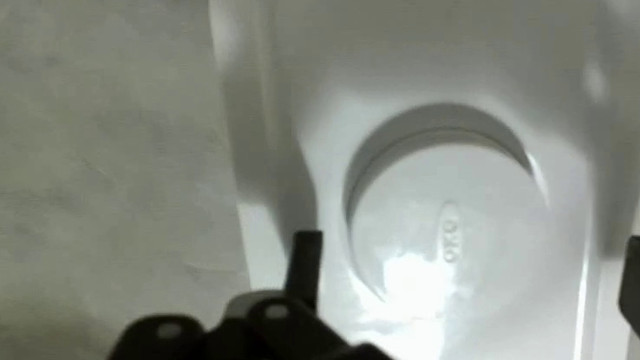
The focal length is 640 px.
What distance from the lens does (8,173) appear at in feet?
1.116

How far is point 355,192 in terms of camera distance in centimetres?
16.7

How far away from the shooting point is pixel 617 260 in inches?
6.93

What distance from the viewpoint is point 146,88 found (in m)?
0.321

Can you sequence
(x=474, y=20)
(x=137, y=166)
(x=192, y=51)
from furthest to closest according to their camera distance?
1. (x=137, y=166)
2. (x=192, y=51)
3. (x=474, y=20)

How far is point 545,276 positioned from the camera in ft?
0.573

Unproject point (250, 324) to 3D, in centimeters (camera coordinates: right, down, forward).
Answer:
(-1.2, 2.6, 11.6)

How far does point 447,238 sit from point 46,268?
27.0 cm

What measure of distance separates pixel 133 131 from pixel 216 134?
0.042m

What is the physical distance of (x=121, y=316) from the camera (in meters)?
0.370

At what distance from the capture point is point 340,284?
6.96 inches

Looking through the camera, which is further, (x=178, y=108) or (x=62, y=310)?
(x=62, y=310)

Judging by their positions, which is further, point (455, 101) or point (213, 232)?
point (213, 232)

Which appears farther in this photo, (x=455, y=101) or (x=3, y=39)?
(x=3, y=39)

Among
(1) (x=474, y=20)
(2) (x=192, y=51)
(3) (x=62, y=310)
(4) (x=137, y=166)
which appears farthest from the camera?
(3) (x=62, y=310)

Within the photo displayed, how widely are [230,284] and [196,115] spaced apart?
0.099 meters

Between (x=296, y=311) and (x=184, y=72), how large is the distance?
0.727 feet

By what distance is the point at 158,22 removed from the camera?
1.012 feet

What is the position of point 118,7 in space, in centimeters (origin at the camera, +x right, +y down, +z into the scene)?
(-9.4, -8.1, 30.7)

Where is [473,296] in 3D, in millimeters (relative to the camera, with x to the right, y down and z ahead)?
(42, 32, 170)

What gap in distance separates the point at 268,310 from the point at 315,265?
25mm

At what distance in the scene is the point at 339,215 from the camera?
0.171 m

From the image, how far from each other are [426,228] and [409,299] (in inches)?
0.84
